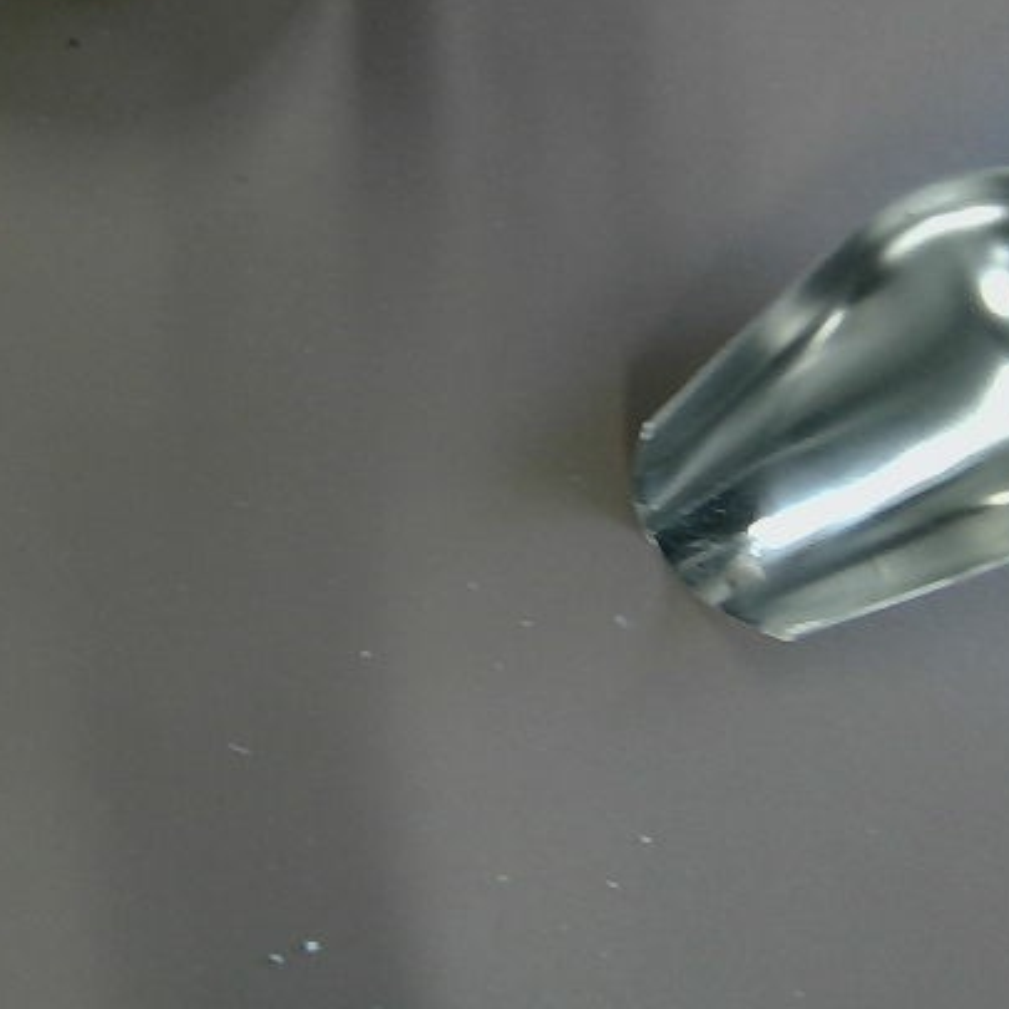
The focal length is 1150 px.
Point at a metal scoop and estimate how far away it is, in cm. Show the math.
Pixel: (958, 398)
Edges: (872, 221), (998, 561)
Apparent size = sqrt((998 - 872)^2 + (561 - 221)^2) = 363 px
True size: about 9.9 cm
Depth = focal length * true size / apparent size = 1150 * 9.9 / 363 = 31.4 cm
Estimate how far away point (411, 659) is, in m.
0.337
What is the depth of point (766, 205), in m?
0.337
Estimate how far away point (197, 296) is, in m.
0.342
